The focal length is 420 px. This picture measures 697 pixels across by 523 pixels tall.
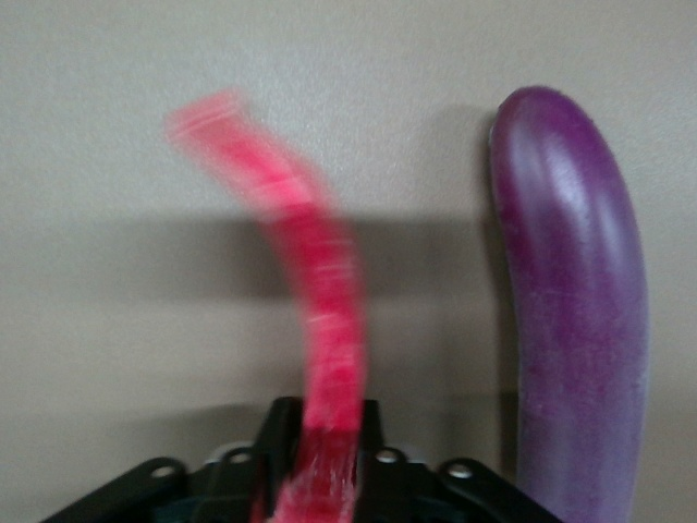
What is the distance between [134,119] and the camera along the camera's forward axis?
0.427 ft

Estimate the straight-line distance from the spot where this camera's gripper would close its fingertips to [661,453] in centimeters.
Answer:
13.7

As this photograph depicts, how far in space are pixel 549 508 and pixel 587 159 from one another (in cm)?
10.7

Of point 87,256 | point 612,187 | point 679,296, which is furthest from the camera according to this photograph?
point 679,296

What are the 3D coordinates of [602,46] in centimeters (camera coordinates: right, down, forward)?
(8.5, -7.4, 14.2)

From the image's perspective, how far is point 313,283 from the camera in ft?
0.441

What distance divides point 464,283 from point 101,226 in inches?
4.82

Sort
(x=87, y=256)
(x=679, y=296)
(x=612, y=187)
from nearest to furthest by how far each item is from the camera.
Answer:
1. (x=612, y=187)
2. (x=87, y=256)
3. (x=679, y=296)

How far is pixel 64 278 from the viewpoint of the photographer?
135 millimetres

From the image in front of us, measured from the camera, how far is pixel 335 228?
142mm

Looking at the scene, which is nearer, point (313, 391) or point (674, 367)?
point (313, 391)

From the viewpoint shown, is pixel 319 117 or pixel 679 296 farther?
pixel 679 296

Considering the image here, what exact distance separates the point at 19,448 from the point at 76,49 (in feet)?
0.431

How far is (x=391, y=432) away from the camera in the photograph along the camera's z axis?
156mm

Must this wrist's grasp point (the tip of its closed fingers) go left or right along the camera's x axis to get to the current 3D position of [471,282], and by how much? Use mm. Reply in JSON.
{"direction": "right", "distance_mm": 53}

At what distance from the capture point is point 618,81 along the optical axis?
144 mm

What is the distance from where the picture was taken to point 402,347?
0.151 meters

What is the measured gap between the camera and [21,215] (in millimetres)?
131

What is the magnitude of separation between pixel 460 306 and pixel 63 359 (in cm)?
13.6

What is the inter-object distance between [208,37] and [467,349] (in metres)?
0.135

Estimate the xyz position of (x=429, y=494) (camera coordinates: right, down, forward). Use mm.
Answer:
(20, 59, 109)

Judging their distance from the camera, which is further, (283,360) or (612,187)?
(283,360)

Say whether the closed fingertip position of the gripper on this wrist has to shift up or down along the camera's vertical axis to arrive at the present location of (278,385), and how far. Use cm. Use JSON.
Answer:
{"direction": "up", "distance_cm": 2.0}

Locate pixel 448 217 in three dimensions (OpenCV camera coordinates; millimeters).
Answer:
(33, -17, 145)

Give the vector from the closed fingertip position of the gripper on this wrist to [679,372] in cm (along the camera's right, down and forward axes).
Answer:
(13.9, -2.1, 0.0)

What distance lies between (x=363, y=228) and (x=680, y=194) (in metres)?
0.117

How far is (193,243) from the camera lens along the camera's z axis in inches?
5.43
